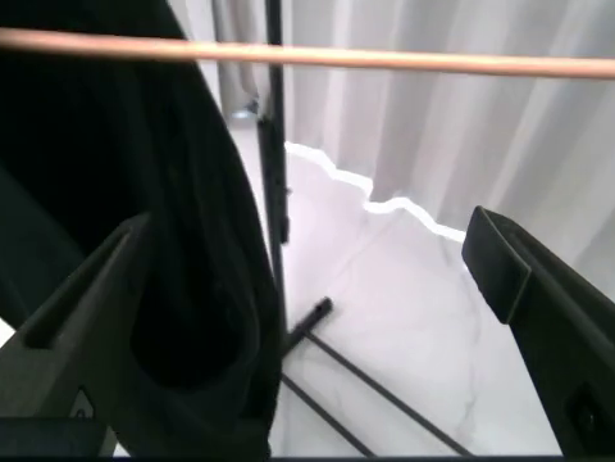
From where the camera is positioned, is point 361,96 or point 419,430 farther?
point 361,96

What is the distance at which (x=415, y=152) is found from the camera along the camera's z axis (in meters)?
1.364

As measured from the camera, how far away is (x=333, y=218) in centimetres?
149.4

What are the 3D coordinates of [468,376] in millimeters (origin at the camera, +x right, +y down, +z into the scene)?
(425, 386, 1132)

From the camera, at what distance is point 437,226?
1.459m

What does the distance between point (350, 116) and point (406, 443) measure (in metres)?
1.004

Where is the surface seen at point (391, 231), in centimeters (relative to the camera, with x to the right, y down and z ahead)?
(28.6, 0.1, 146.0)

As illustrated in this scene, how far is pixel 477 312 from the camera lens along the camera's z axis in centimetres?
126.2

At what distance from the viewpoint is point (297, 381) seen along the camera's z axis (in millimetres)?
1110

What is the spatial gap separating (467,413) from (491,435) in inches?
2.70

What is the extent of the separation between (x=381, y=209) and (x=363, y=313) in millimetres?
432

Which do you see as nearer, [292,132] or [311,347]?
[311,347]

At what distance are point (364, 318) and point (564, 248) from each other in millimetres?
601

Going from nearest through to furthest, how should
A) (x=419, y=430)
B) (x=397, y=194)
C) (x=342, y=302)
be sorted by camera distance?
(x=419, y=430), (x=342, y=302), (x=397, y=194)

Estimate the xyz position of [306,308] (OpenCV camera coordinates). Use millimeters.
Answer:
(-4, 232, 1261)

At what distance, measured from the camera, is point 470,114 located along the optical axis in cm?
116.6

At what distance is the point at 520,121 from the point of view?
1.092 m

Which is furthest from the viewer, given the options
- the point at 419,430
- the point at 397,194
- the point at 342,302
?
the point at 397,194

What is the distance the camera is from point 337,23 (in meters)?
1.264

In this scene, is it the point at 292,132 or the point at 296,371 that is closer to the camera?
the point at 296,371

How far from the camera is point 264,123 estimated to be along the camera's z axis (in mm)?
637

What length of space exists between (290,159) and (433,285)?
751mm

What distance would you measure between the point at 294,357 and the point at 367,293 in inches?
12.06
